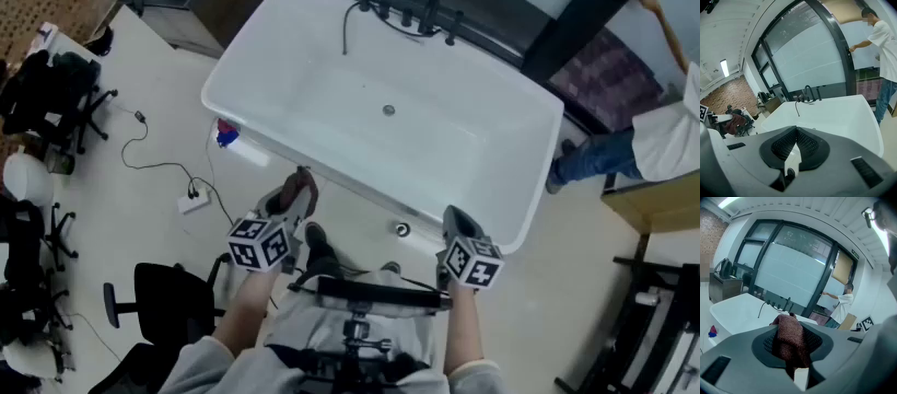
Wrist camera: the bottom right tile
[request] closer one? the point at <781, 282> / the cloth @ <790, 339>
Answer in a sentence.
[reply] The cloth @ <790, 339> is nearer.
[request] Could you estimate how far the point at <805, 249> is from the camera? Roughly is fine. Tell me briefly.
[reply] Somewhere near 119 centimeters.
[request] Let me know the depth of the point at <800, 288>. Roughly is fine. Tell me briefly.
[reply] Roughly 141 centimeters from the viewpoint.
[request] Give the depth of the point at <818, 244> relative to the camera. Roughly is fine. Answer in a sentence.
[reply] It's about 119 centimeters away.
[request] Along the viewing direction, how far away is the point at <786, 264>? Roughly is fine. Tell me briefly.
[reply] Somewhere near 124 centimeters.
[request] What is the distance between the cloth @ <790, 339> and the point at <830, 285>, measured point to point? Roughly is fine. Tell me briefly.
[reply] roughly 166 centimeters
